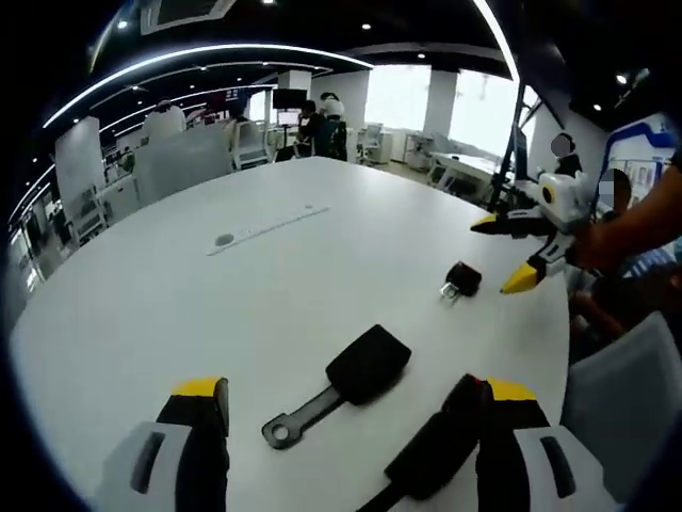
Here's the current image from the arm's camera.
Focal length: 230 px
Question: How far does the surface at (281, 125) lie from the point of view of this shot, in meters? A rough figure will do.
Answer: 2.70 m or so.

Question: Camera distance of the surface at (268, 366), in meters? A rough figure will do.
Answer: Its depth is about 0.21 m.

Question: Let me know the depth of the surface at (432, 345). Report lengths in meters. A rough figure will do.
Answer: 0.25 m or so.

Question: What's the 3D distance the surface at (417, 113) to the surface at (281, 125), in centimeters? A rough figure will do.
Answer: ~273 cm

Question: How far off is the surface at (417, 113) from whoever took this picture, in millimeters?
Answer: I'd say 3602 mm.

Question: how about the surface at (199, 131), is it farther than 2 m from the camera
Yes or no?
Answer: no

